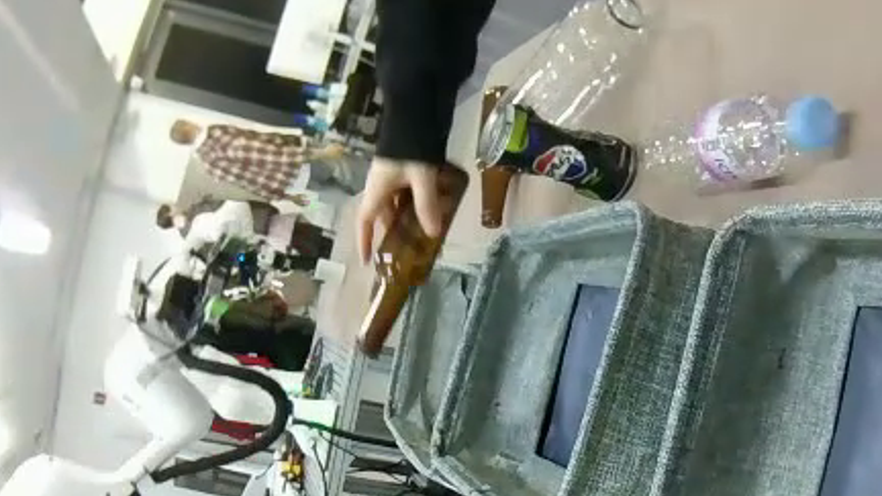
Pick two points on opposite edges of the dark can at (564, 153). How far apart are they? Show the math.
Physical size ~ 13.8 cm
Edges: (486, 130), (634, 175)
Size in the image = sqrt((634 - 486)**2 + (175 - 130)**2) = 155 px
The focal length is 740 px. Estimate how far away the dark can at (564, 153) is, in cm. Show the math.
Distance = focal length * physical size / size in the image = 740 * 13.8 / 155 = 65.9 cm
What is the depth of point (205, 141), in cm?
431.6
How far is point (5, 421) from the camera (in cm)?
369.8
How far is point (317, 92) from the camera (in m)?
4.988
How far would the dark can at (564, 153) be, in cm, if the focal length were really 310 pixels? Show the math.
Distance = focal length * physical size / size in the image = 310 * 13.8 / 155 = 27.6 cm
